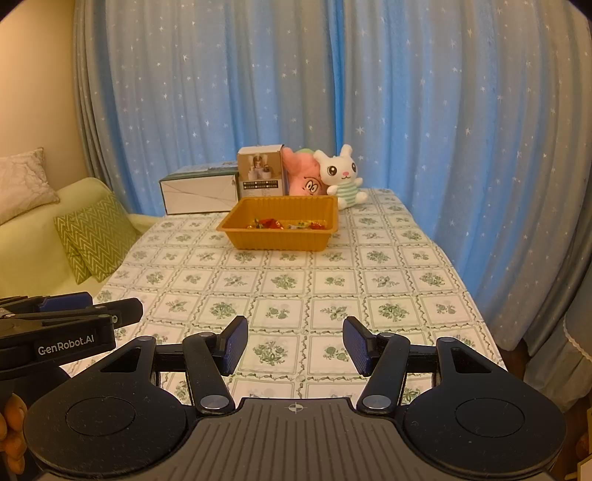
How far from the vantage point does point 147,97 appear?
1.109 meters

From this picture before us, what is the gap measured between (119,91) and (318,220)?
1348 mm

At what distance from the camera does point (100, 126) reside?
120.4 cm

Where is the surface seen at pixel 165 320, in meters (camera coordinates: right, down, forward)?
(-0.243, 0.120, 0.469)

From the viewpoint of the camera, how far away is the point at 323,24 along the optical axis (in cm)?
69.6

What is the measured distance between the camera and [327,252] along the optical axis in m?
0.632

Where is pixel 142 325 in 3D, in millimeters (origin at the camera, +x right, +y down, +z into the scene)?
(-290, 131, 457)

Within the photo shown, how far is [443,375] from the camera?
6.3 cm

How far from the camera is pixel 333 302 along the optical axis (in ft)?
1.623

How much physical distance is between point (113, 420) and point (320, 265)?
561mm

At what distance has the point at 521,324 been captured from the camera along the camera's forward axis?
39.19 inches

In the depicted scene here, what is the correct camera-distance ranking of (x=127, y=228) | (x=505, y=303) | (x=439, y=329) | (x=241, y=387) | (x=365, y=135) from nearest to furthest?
(x=241, y=387), (x=439, y=329), (x=365, y=135), (x=505, y=303), (x=127, y=228)

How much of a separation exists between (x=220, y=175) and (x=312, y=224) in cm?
32.8

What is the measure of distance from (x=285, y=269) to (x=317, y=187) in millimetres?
355

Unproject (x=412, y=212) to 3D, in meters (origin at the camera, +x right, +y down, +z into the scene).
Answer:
(0.477, -0.175, 1.048)

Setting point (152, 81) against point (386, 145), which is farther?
point (152, 81)

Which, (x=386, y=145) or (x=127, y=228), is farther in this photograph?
(x=127, y=228)

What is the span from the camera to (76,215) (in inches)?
43.04

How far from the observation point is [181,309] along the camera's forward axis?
19.52 inches

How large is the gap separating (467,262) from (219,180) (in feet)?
3.413

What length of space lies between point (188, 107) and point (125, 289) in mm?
903

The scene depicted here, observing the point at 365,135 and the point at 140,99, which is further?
the point at 140,99

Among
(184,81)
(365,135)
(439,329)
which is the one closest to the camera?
(439,329)
